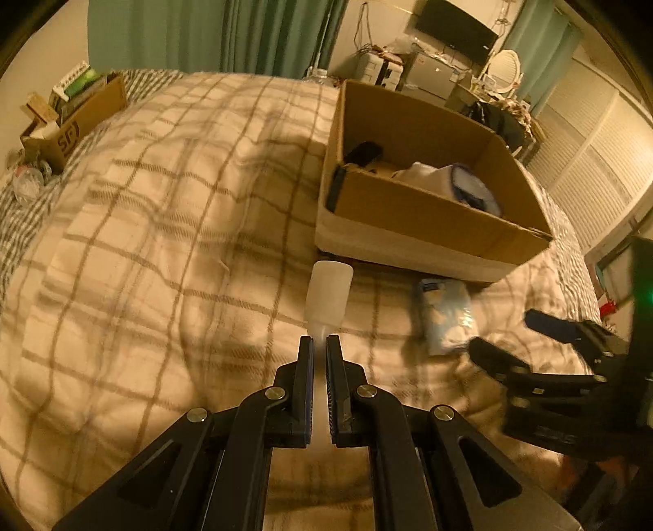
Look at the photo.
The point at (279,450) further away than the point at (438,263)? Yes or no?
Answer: no
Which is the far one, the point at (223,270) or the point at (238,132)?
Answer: the point at (238,132)
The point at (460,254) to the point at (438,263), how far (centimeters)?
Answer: 2.2cm
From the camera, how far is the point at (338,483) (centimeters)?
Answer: 13.1cm
